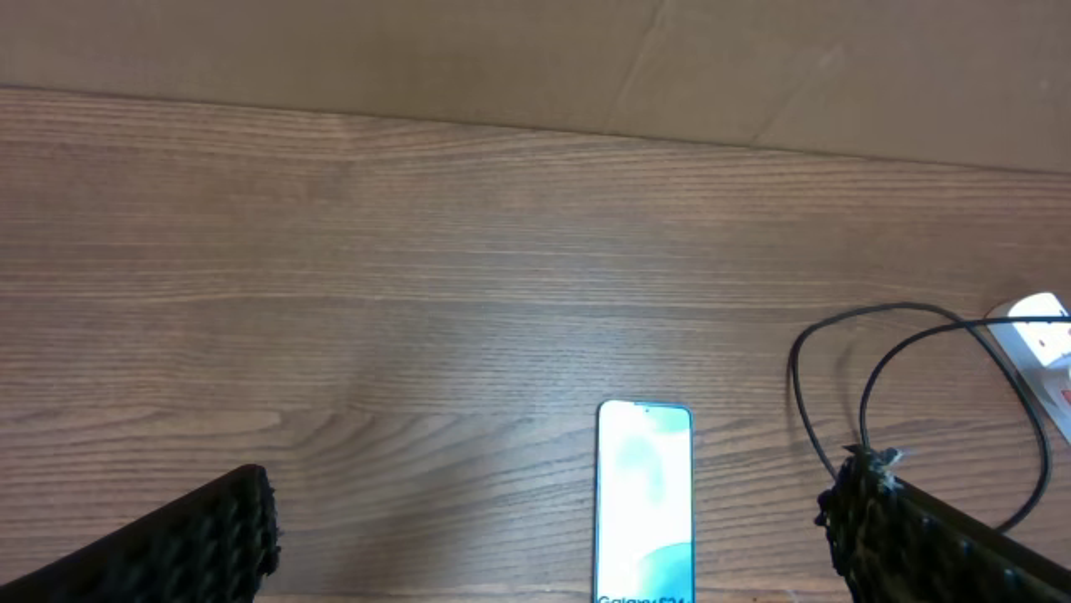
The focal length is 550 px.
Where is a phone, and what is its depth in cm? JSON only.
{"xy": [645, 526], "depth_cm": 40.7}
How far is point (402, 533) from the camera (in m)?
0.389
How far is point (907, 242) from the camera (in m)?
0.519
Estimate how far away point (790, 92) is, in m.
0.451
